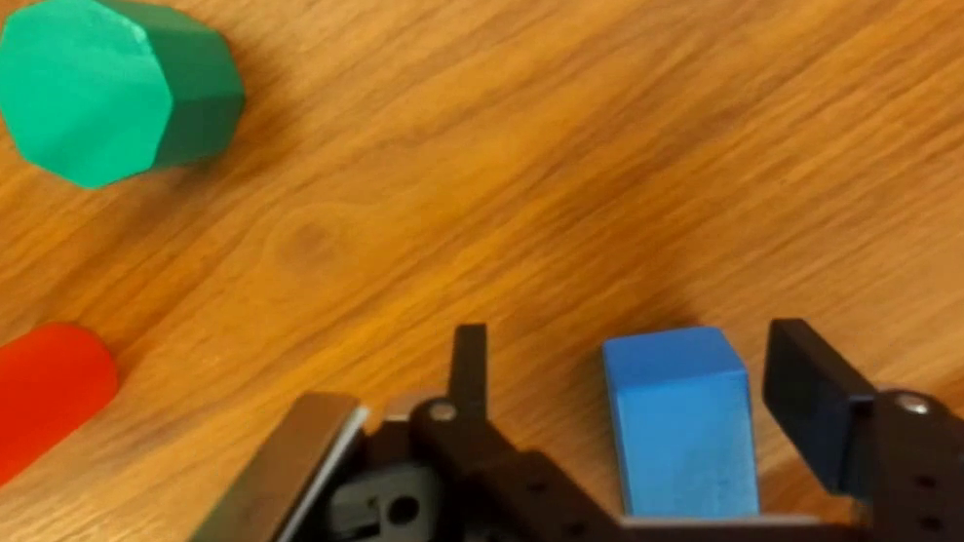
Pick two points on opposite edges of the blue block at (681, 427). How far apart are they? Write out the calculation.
Real size ≈ 3.0 cm
Endpoints: (616, 437), (752, 417)
Apparent size = √((752 − 616)² + (437 − 417)²) = 137 px
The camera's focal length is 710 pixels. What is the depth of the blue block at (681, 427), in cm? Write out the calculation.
Distance from the camera = focal length × real size / apparent size = 710 × 3.0 / 137 = 15.5 cm
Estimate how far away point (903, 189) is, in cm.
18.5
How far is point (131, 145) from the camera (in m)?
0.15
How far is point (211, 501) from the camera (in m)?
0.22
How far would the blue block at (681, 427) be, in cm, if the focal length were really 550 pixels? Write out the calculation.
Distance from the camera = focal length × real size / apparent size = 550 × 3.0 / 137 = 12.0 cm
